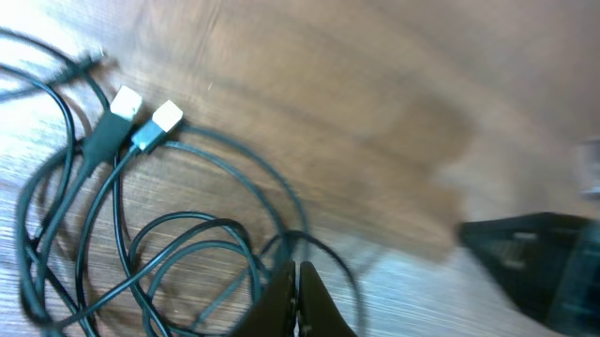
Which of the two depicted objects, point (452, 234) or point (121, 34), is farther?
point (452, 234)

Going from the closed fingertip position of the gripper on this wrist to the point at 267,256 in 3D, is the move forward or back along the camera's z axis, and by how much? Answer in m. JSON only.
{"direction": "forward", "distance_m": 0.087}

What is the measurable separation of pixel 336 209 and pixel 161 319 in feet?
0.380

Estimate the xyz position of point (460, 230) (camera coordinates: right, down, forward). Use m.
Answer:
(0.120, 0.046, 0.226)

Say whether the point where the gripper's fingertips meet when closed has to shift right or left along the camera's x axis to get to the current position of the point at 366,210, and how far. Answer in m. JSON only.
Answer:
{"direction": "right", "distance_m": 0.044}

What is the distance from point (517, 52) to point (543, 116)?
5.9 cm

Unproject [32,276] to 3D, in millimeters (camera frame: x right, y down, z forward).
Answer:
(-128, 51, 143)

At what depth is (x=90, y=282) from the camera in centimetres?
15.3

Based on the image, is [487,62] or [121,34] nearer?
[121,34]

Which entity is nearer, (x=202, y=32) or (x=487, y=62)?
(x=202, y=32)

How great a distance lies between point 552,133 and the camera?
0.840ft

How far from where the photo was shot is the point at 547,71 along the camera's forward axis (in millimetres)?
250

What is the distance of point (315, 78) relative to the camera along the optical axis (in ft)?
0.608

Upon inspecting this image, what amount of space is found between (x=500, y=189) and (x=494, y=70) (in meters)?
0.093

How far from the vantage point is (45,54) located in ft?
0.465

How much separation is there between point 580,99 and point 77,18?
1.226ft

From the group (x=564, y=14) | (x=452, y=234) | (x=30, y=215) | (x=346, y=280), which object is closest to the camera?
(x=30, y=215)

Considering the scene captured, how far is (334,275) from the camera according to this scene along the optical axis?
19.7 cm

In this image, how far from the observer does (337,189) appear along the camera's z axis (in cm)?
19.4

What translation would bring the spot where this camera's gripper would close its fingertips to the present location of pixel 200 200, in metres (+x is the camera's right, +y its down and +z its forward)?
(-0.055, -0.016, 0.073)

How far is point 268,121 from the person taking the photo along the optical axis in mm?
178

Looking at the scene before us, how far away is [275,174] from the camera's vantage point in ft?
0.592

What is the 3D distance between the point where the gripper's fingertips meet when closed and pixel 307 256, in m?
0.098

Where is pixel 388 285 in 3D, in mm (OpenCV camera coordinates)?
(61, 81, 211)

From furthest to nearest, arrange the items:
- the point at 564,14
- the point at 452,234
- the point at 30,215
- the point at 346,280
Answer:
the point at 564,14 > the point at 452,234 > the point at 346,280 > the point at 30,215

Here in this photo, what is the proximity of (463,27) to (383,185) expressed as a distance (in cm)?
13.1

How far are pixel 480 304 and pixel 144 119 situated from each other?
27.4 cm
